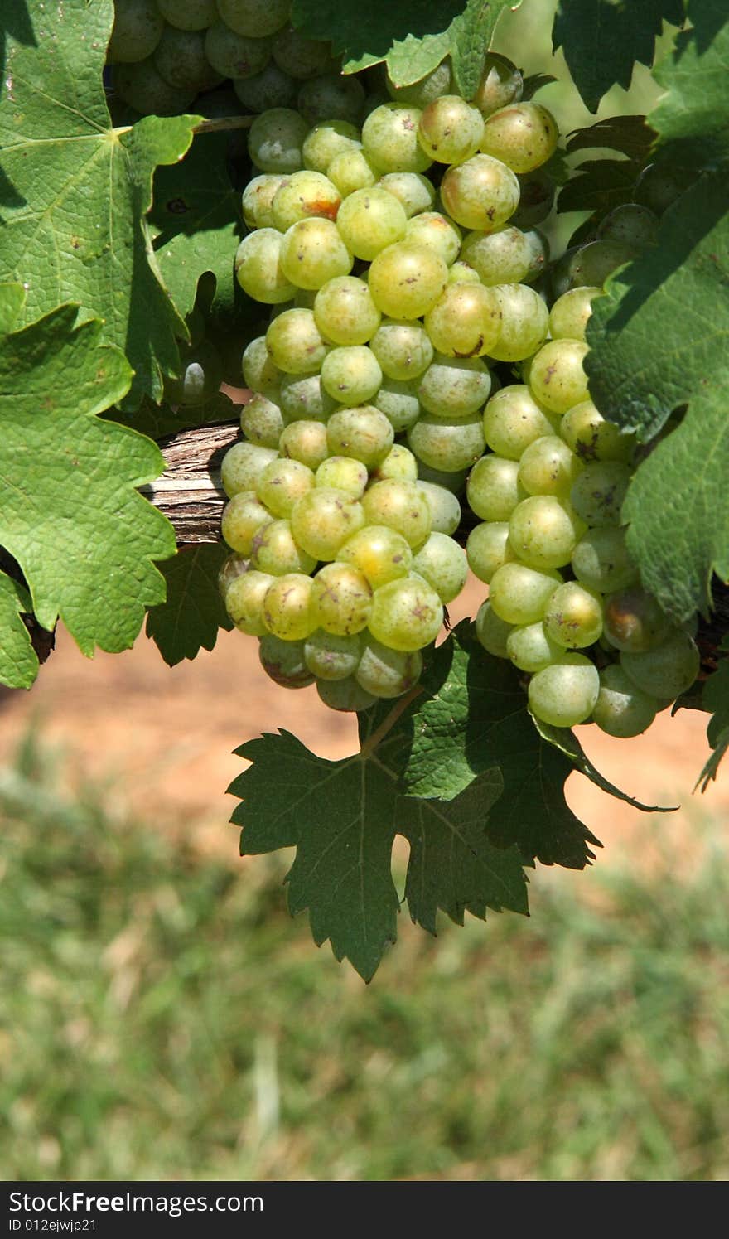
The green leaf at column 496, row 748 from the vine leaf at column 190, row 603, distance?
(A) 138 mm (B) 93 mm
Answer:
B
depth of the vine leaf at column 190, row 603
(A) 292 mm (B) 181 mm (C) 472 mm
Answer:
C
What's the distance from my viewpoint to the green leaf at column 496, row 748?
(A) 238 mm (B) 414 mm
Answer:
B
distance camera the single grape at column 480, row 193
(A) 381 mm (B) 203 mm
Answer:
A
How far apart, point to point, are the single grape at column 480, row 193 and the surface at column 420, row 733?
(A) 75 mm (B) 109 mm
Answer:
B
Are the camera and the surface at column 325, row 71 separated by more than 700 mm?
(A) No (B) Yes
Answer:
A
